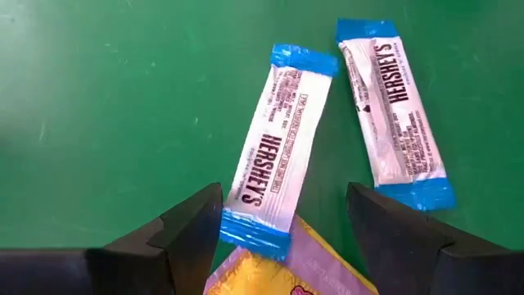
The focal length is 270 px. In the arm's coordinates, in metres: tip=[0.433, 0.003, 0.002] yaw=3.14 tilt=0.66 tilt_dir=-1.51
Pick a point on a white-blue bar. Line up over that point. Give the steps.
White-blue bar: at (274, 160)
Where the gripper would land: (288, 195)
Gap right in the image ≈ -0.005 m
Gap up in the image ≈ 0.015 m
Image right, in the arm's axes = (cos(yaw), sin(yaw)) = (cos(3.14), sin(3.14)) = (-1.000, 0.002)
Image up, in the arm's axes = (-sin(yaw), cos(yaw)) = (-0.002, -1.000)
Move = gap right × image right + gap up × image up = -0.005 × (-1.000, 0.002) + 0.015 × (-0.002, -1.000) = (0.005, -0.015) m
Target = tip + move = (0.433, 0.003) + (0.005, -0.015) = (0.438, -0.012) m
Distance to move = √(0.005² + (-0.015)²) = 0.016 m
Lined up already (within 0.02 m)? 0.016 < 0.02, so yes
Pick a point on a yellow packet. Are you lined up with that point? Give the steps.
Yellow packet: at (278, 274)
Where the gripper would land: (288, 195)
Gap right in the image ≈ -0.004 m
Gap up in the image ≈ -0.030 m
Image right, in the arm's axes = (cos(yaw), sin(yaw)) = (cos(3.14), sin(3.14)) = (-1.000, 0.002)
Image up, in the arm's axes = (-sin(yaw), cos(yaw)) = (-0.002, -1.000)
Move = gap right × image right + gap up × image up = -0.004 × (-1.000, 0.002) + (-0.030) × (-0.002, -1.000) = (0.004, 0.030) m
Target = tip + move = (0.433, 0.003) + (0.004, 0.030) = (0.437, 0.033) m
Distance to move = √(0.004² + 0.030²) = 0.030 m
Lined up (within 0.02 m)? 0.030 ≥ 0.02, so no
